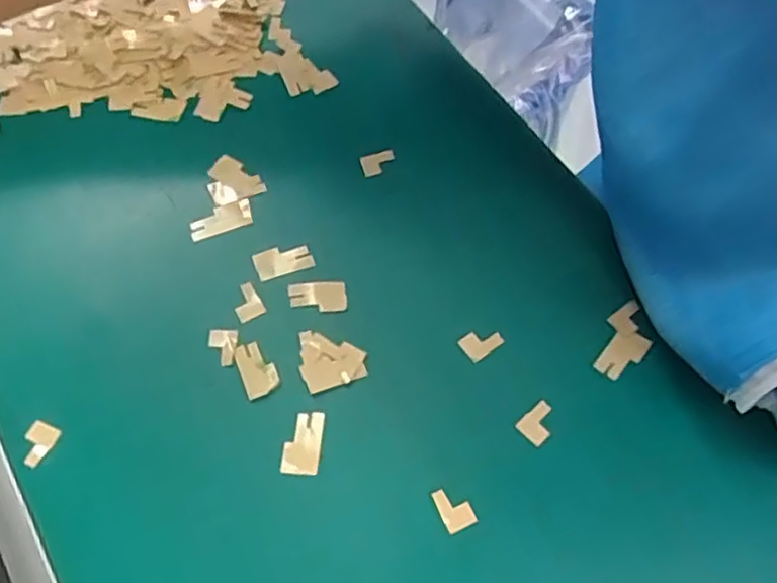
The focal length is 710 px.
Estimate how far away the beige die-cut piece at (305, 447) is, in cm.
31.0
